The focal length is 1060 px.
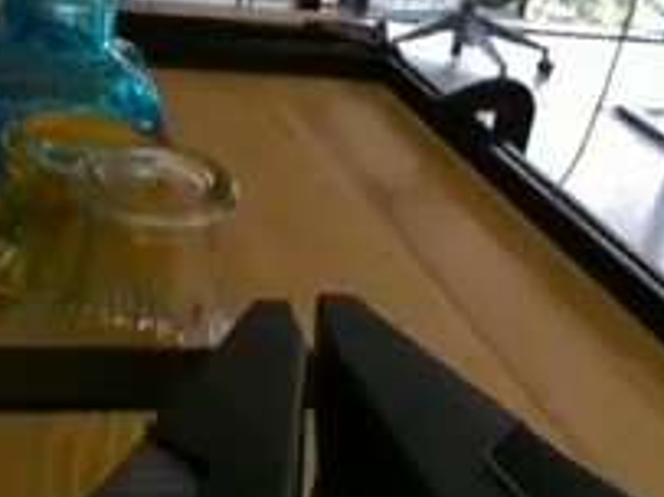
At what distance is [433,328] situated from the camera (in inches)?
19.91

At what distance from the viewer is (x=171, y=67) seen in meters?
0.777

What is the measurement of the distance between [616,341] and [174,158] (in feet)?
1.244

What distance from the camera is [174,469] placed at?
6.9cm

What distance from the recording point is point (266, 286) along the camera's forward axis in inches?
20.12

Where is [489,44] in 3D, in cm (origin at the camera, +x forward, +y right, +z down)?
(405.0, 57.6, -76.8)

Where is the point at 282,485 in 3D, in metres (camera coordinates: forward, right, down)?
(0.069, -0.003, 0.015)

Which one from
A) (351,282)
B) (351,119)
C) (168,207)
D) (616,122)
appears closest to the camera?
(168,207)

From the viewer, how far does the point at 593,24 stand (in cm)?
412.4

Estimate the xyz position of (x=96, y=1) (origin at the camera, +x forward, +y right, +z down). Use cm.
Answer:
(30.2, -6.9, -7.2)

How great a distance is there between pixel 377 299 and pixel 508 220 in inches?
5.89

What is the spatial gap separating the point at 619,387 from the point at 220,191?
0.346 meters

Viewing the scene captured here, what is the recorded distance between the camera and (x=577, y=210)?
0.631 metres

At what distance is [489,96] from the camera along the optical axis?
2.482 ft

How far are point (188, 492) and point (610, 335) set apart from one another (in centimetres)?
49.4

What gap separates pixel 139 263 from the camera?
0.627 ft

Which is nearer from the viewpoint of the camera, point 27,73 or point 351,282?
point 27,73

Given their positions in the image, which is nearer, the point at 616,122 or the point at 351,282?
the point at 351,282

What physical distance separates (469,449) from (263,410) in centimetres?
1.5

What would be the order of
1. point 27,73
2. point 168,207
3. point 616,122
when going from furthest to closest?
point 616,122
point 27,73
point 168,207

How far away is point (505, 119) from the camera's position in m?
0.768

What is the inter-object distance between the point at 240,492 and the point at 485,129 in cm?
68.3
